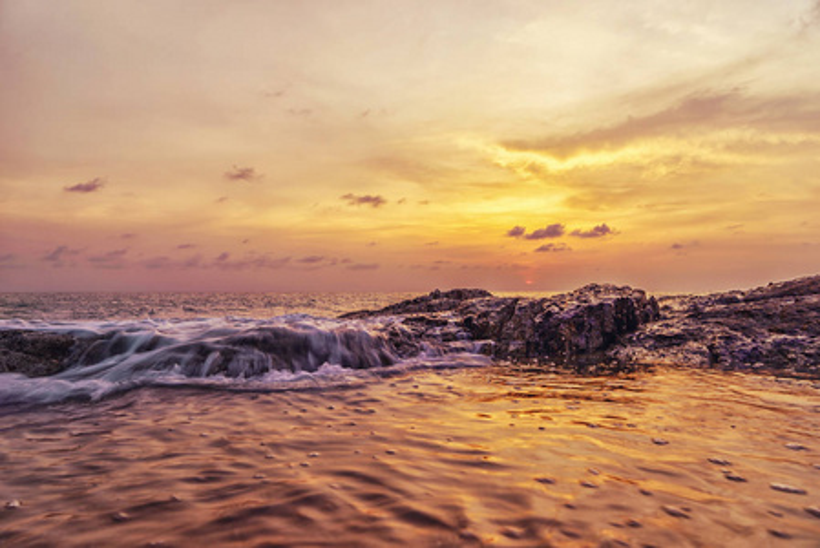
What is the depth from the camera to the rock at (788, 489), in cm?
341.4
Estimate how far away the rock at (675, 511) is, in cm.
306.8
